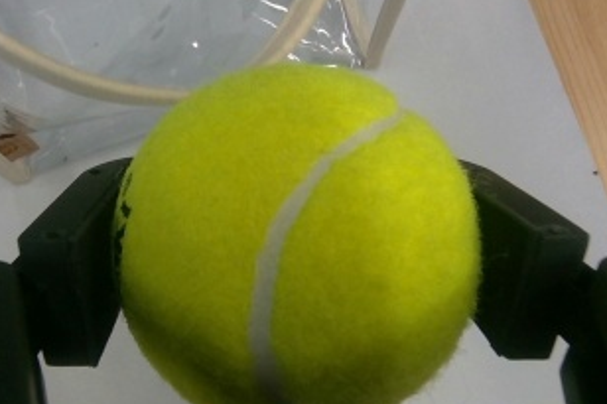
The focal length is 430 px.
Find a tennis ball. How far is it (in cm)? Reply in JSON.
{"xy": [296, 229], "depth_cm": 6.2}
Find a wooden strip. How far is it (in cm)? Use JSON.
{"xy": [598, 4], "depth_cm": 29.9}
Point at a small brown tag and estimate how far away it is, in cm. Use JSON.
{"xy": [16, 146], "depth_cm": 24.4}
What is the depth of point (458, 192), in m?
0.07
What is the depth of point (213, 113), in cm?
7.2
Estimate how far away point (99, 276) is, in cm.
8.0
